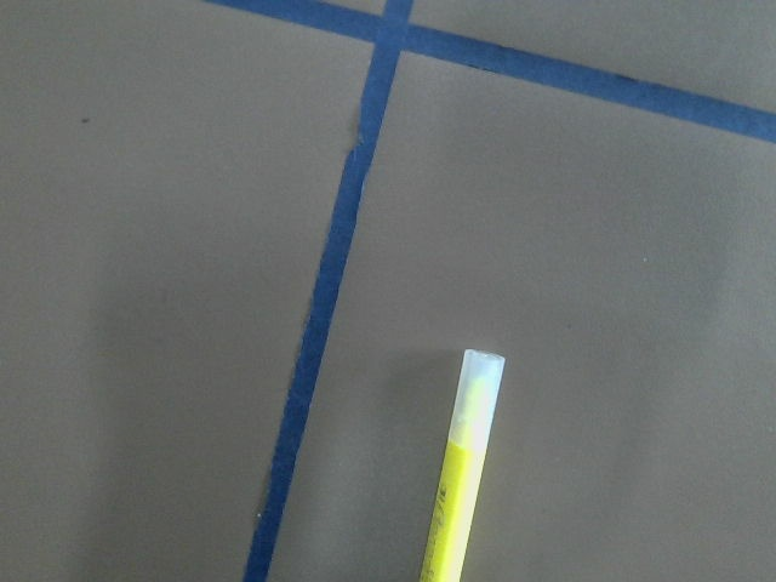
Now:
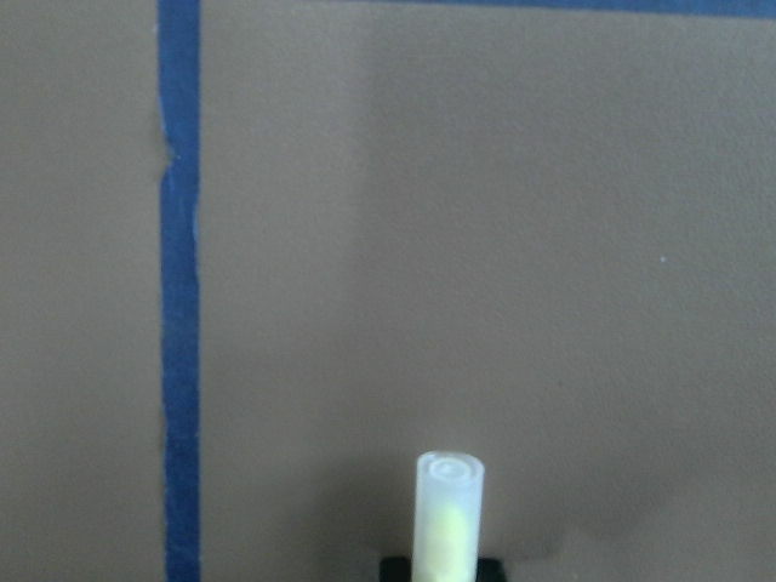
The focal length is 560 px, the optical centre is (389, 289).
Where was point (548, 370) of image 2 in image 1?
[563, 317]
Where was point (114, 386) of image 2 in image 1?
[284, 277]
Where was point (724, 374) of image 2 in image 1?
[670, 338]
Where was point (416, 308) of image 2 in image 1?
[489, 262]
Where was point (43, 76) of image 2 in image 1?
[291, 77]
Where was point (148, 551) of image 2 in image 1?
[277, 394]
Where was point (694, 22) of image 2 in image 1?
[684, 124]
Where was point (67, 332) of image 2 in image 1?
[262, 237]
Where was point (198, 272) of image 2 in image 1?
[357, 214]
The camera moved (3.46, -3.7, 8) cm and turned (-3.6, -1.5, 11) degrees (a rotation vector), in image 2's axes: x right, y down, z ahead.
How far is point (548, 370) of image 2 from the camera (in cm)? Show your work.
Match in image 1: (563, 317)
Lens distortion: small
Without the rotation = (563, 317) rotated by (3.6, 1.5, -11) degrees = (578, 247)
Parallax in y = 247 − 370 = -123 px
Pixels from centre = 247 − 289 = -42 px
Depth = (focal length × move down − pixels from centre × move ahead) ÷ parallax = (560 × (-3.7) − (-42) × 8) ÷ (-123) = (-2072 − (-336)) ÷ (-123) = -1736 ÷ (-123) = 14.1 cm
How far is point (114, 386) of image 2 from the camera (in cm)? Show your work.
Match in image 1: (284, 277)
Lens distortion: small
Without the rotation = (284, 277) rotated by (3.6, 1.5, -11) degrees = (295, 261)
Parallax in x = 295 − 114 = 181 px
Pixels from centre = 295 − 389 = -94 px
Depth = (focal length × move right − pixels from centre × move ahead) ÷ parallax = (560 × 3.46 − (-94) × 8) ÷ 181 = (1937.6 − (-752)) ÷ 181 = 2689.6 ÷ 181 = 14.9 cm
